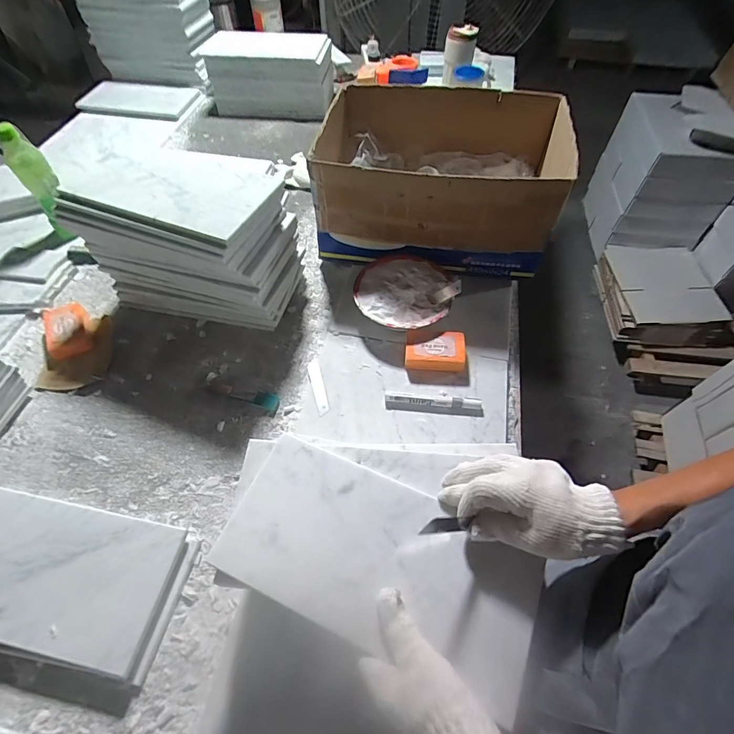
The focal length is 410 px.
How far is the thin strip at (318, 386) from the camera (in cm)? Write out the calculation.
Edges: (311, 360), (324, 414)
Actual span ≈ 8.9 cm
Span in the image = √((324 - 311)² + (414 - 360)²) = 56 px
Depth = focal length · actual span / span in the image = 410 · 8.9 / 56 = 65.2 cm
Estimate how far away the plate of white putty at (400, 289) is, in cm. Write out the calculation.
Edges: (353, 291), (460, 291)
Actual span ≈ 18.5 cm
Span in the image = 460 - 353 = 107 px
Depth = focal length · actual span / span in the image = 410 · 18.5 / 107 = 70.9 cm
